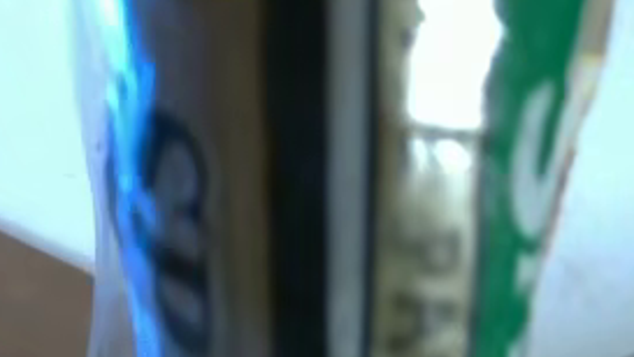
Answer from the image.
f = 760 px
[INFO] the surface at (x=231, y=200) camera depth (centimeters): 6
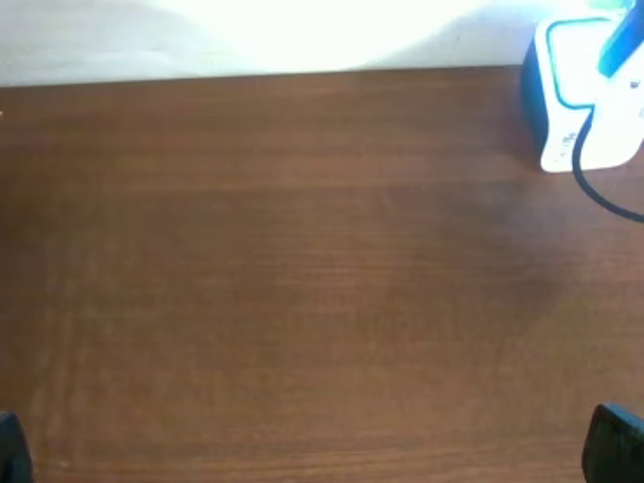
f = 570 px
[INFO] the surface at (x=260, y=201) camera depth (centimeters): 54
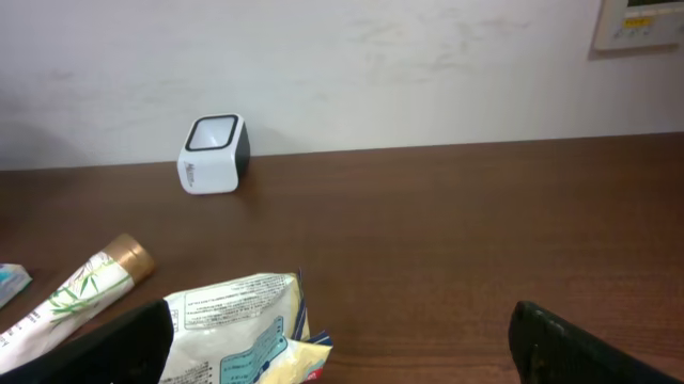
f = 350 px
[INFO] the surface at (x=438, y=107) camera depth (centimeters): 58
